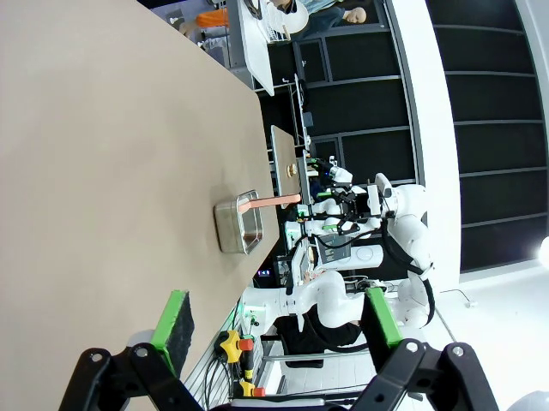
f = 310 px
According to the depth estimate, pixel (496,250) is 357.1 centimeters from the camera.
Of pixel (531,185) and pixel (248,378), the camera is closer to pixel (248,378).
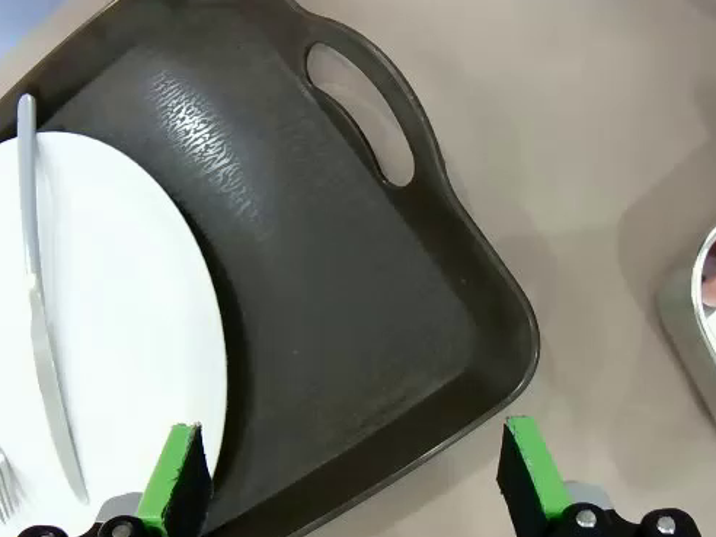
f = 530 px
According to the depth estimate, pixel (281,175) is 25.0 centimeters from the camera.
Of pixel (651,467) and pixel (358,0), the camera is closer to pixel (651,467).
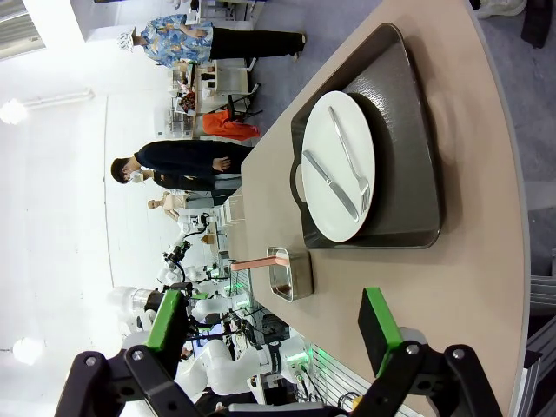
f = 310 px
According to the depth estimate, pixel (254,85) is 409.7 centimeters from the camera.
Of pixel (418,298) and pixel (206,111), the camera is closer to pixel (418,298).
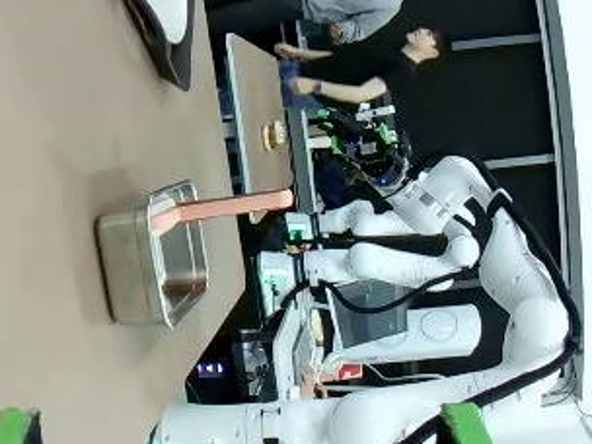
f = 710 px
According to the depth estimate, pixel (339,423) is 109.3 centimeters from the camera.
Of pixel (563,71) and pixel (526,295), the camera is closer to pixel (526,295).
